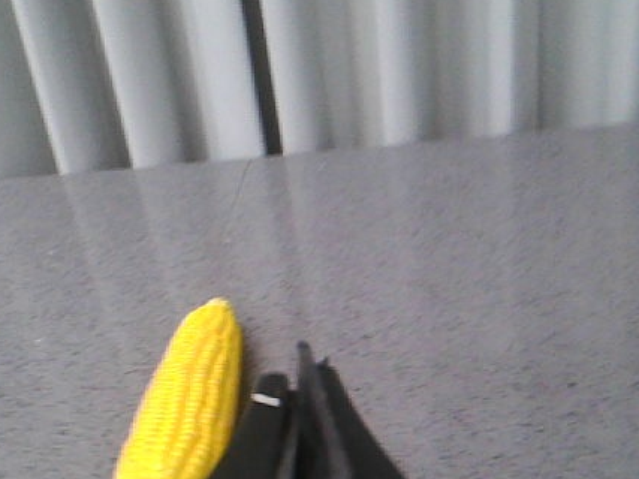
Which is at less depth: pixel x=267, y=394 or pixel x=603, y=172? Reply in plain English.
Weighing pixel x=267, y=394 against pixel x=603, y=172 for camera distance, the nearer is pixel x=267, y=394.
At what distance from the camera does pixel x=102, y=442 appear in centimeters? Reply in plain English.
Judging by eye, pixel x=102, y=442 is 41.6 cm from the camera.
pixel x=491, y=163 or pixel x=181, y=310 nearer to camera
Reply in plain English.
Of the two, pixel x=491, y=163 and pixel x=181, y=310, the one nearest the camera is pixel x=181, y=310.
